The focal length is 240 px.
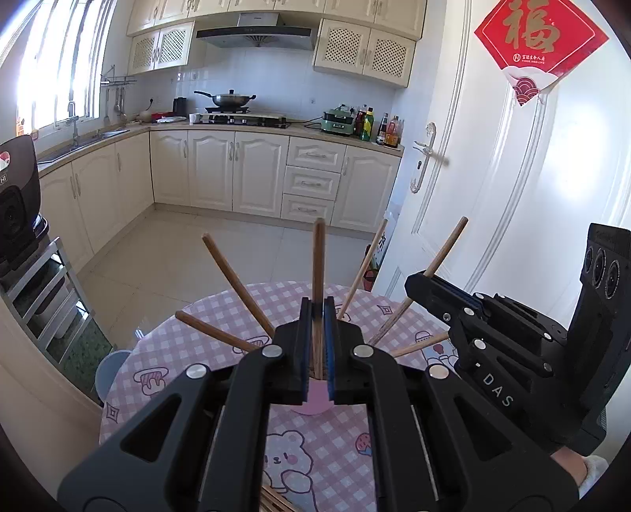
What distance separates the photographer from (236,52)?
1.601 metres

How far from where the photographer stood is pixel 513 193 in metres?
0.374

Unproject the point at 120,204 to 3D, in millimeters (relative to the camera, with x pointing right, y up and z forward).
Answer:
(-1459, 283, 1353)

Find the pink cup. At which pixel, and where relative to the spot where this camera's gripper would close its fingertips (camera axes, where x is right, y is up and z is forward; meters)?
(316, 400), offset (-0.001, -0.136, 0.093)

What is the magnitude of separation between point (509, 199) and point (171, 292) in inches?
59.06

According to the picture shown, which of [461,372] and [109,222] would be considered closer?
[461,372]

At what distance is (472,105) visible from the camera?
18.67 inches

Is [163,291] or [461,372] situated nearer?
[461,372]

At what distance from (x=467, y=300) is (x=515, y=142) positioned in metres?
0.466

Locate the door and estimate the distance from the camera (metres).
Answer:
(493,189), 0.434 metres

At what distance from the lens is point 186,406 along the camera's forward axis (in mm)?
48

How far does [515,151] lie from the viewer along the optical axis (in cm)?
35.5

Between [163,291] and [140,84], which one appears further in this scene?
[140,84]

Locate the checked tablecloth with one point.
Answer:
(189,355)

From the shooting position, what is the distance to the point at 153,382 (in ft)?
0.707

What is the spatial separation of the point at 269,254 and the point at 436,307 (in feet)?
5.054

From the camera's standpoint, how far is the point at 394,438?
0.138 feet

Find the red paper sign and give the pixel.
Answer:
(540, 43)

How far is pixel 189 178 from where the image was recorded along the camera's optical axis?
5.682 feet

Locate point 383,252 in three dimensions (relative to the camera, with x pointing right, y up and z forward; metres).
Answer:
(0.351, -0.053, 1.271)

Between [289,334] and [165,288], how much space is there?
4.622 ft
